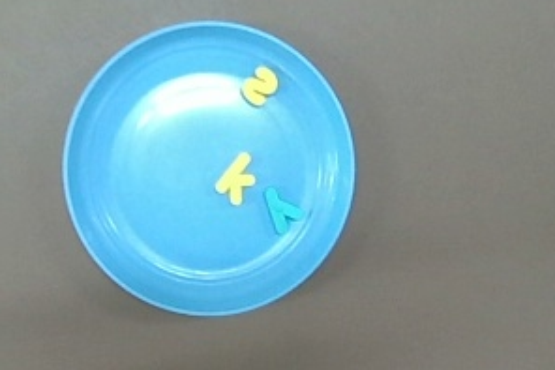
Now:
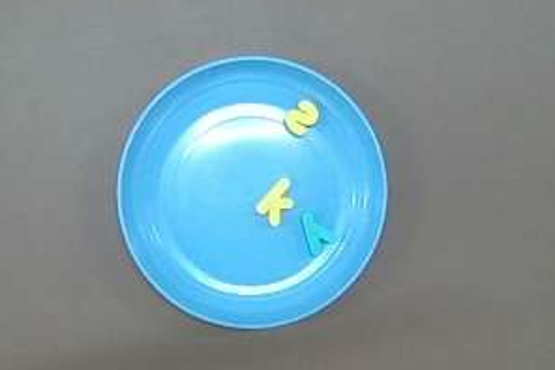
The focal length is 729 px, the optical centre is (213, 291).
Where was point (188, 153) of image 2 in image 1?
[139, 129]
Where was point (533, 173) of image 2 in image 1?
[509, 135]
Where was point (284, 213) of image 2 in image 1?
[245, 190]
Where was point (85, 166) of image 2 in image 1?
[28, 149]
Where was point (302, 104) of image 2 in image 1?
[260, 71]
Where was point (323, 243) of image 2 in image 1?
[289, 220]
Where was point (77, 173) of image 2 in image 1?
[20, 158]
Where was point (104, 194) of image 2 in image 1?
[50, 179]
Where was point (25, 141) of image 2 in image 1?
out of view
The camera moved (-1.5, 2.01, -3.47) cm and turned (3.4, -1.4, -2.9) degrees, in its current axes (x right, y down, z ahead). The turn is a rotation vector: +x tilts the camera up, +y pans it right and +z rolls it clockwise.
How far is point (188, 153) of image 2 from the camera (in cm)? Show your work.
In image 1: (139, 129)
Lens distortion: small
With the camera's turn undone = (139, 129) rotated by (-3.4, 1.4, 2.9) degrees = (165, 171)
Disparity in x = 165 - 188 = -23 px
Pixels from centre = 165 - 213 = -48 px
Depth = (focal length * move right - pixels from centre * move ahead) / disparity = (729 * (-1.5) - (-48) * (-3.47)) / (-23) = (-1093.5 - 166.56) / (-23) = -1260.06 / (-23) = 54.8 cm
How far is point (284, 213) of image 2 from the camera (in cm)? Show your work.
In image 1: (245, 190)
Lens distortion: small
With the camera's turn undone = (245, 190) rotated by (-3.4, 1.4, 2.9) degrees = (267, 236)
Disparity in y = 236 - 213 = 23 px
Pixels from centre = 236 - 291 = -55 px
Depth = (focal length * move down - pixels from centre * move ahead) / disparity = (729 * 2.01 - (-55) * (-3.47)) / 23 = (1465.29 - 190.85) / 23 = 1274.44 / 23 = 55.4 cm
